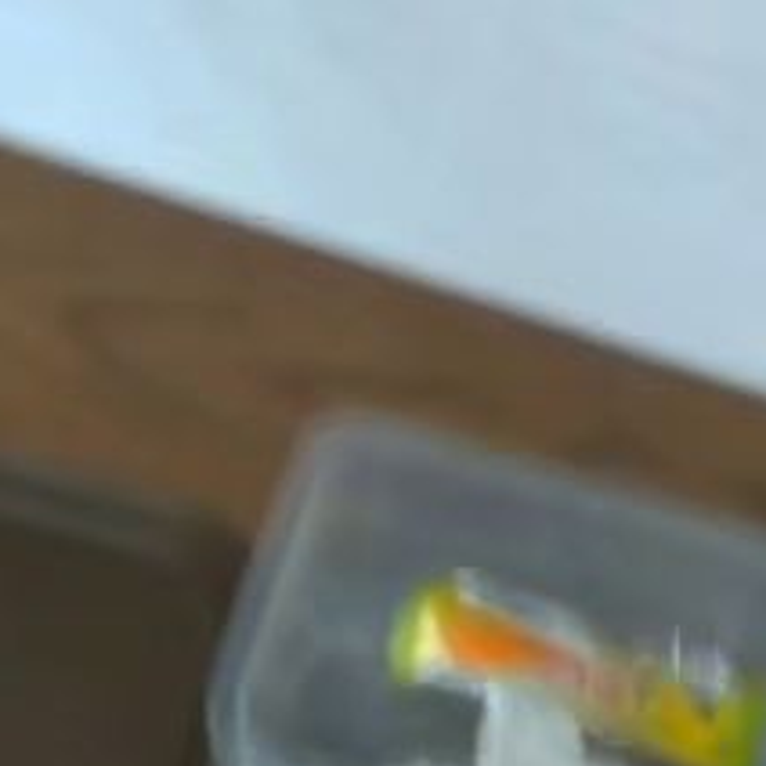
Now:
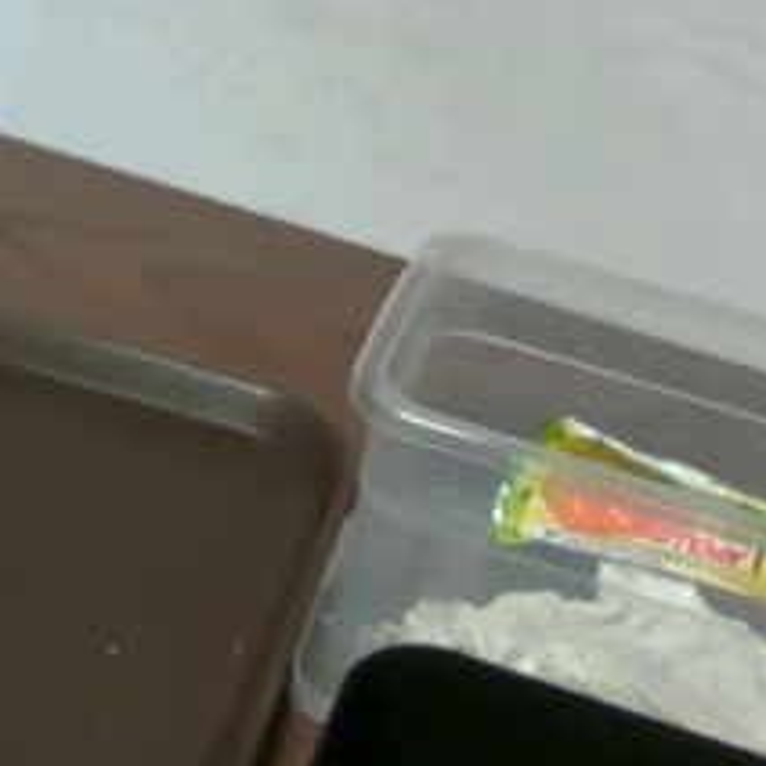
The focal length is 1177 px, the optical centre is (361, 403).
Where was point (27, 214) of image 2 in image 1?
out of view
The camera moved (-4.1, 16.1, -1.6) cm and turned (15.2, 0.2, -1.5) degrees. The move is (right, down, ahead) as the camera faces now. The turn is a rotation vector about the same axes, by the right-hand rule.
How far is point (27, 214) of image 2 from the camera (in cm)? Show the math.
In image 1: out of view, so can't triangulate
Depth by eye ≈ 57.9 cm
